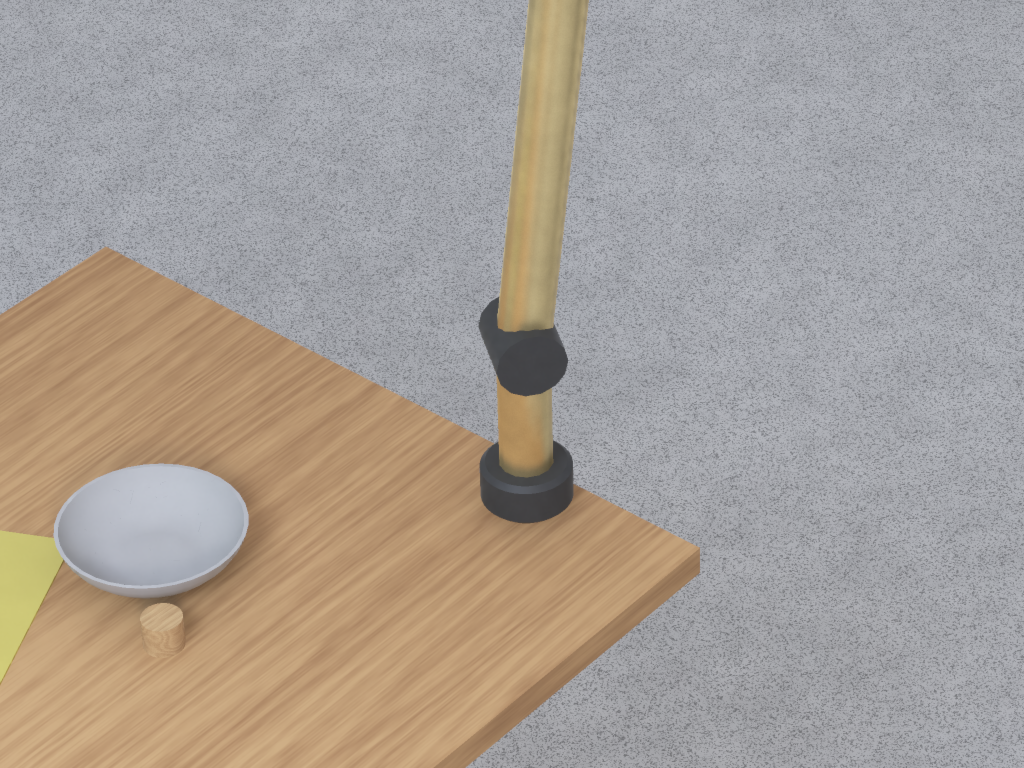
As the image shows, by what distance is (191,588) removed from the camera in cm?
266.7

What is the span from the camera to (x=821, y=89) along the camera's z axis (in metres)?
4.410

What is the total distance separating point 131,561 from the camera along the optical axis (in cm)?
271.8

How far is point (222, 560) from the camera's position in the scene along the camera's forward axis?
2669 millimetres

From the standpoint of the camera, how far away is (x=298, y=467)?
2806 mm

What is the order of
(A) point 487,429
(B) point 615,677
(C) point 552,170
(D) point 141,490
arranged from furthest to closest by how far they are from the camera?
(A) point 487,429 > (B) point 615,677 > (D) point 141,490 > (C) point 552,170

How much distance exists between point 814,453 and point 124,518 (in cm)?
127.0

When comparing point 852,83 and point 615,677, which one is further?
point 852,83

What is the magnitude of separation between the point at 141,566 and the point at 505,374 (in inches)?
11.90

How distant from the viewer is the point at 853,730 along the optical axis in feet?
11.613

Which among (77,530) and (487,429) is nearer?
(77,530)

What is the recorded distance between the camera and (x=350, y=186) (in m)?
4.274

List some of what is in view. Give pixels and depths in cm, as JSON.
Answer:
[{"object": "cylinder", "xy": [162, 630], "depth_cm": 262.6}]

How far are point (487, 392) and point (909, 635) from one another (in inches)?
22.55

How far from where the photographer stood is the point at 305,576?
2.706 meters

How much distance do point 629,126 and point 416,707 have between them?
185.2 centimetres

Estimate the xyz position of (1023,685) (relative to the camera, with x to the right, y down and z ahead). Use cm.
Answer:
(48.9, 28.8, 358.4)

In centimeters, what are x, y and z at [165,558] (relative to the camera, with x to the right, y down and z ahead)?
(-25.1, 12.7, 272.0)
